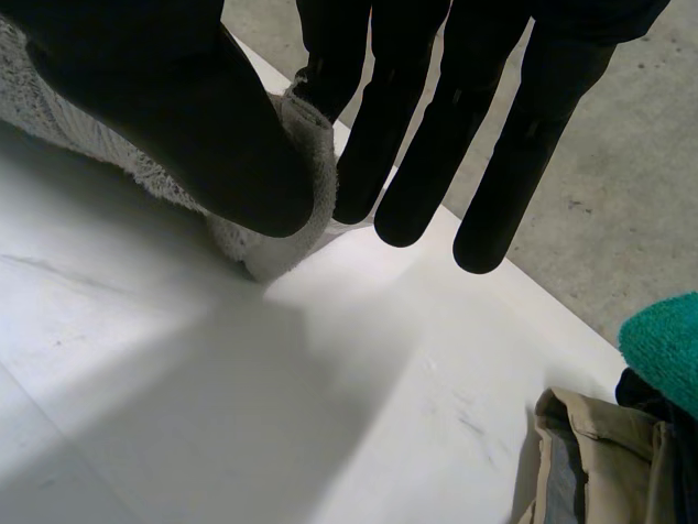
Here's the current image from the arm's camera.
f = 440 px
1. If I'm looking through this camera, how far away is point (x=523, y=408)?
Looks like 29.0 cm.
2. Please tell me whether point (x=75, y=385) or point (x=603, y=330) is farther from the camera.
Looks like point (x=603, y=330).
3. Point (x=117, y=367): more than 30 cm from the lens or not? Write 1 for yes and 0 for no.
0
4. Could you work out the distance between point (x=498, y=282) and point (x=603, y=330)?
Estimated: 20.0 cm.
5. For this image, is point (x=320, y=366) less than 8.6 cm away from the camera? Write 1 for yes and 0 for no.
0
6. Measured from the camera, is point (x=456, y=329) farther than point (x=498, y=282)? Write 1 for yes and 0 for no.
0
